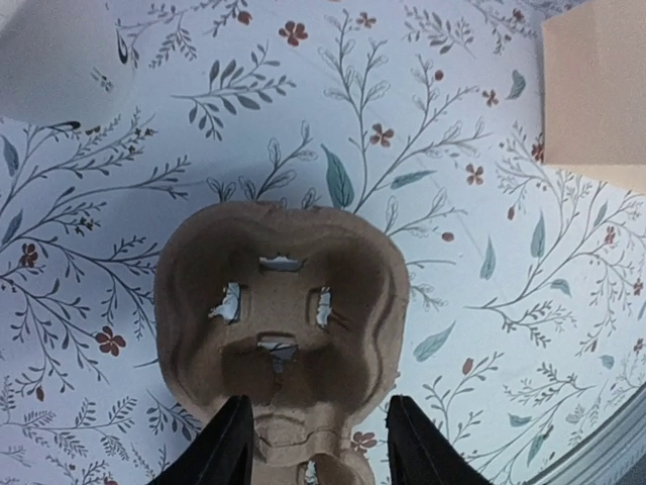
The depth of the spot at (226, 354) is 0.169 m.
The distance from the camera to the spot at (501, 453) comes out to 0.203 m.
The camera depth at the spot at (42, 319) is 0.161 m.
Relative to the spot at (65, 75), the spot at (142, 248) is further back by 0.065 m.
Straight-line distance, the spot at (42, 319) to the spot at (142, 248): 0.089 m.
